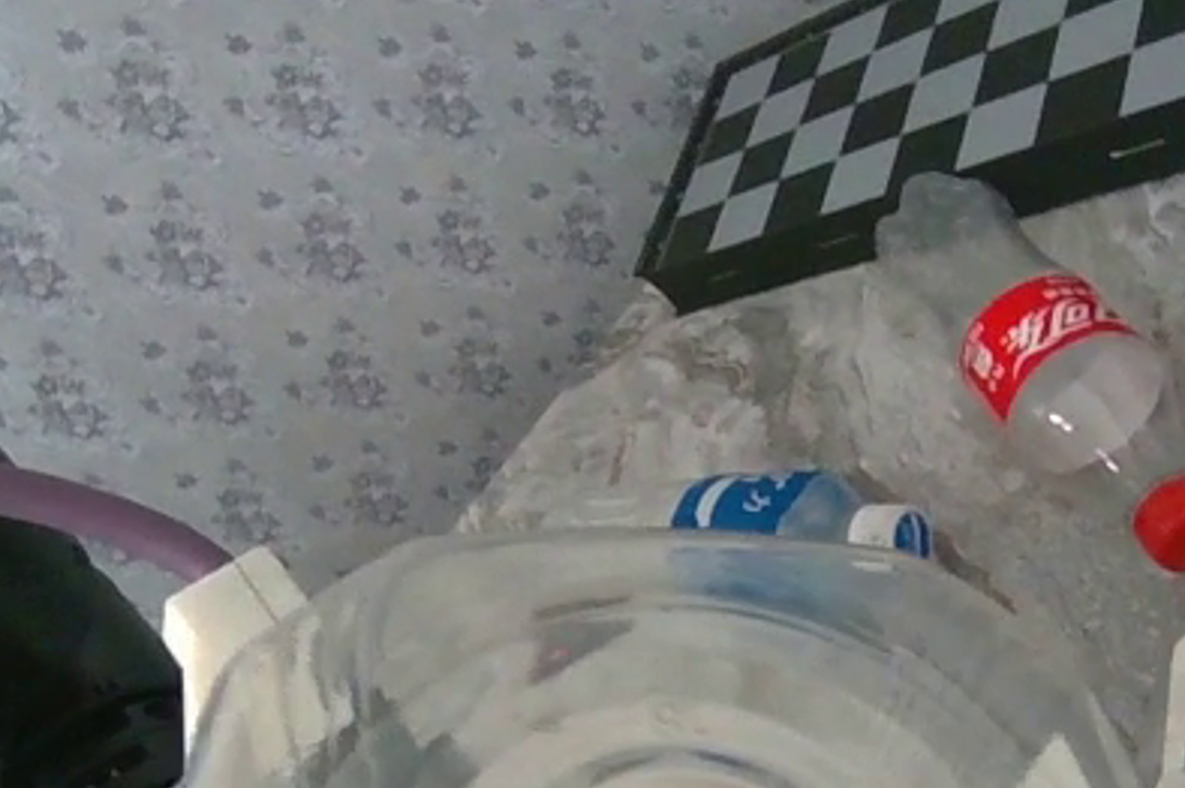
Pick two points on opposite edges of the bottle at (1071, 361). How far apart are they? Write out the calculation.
Actual size ≈ 5.7 cm
Endpoints: (1006, 430), (1116, 315)
Apparent size = √((1116 − 1006)² + (430 − 315)²) = 159 px
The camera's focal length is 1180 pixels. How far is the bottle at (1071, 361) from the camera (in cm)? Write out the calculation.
Depth = focal length × actual size / apparent size = 1180 × 5.7 / 159 = 42.3 cm
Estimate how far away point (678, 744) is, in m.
0.084
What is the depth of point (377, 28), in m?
0.690
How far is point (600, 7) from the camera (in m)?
0.742
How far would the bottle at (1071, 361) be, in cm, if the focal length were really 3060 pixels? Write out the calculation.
Depth = focal length × actual size / apparent size = 3060 × 5.7 / 159 = 109.7 cm
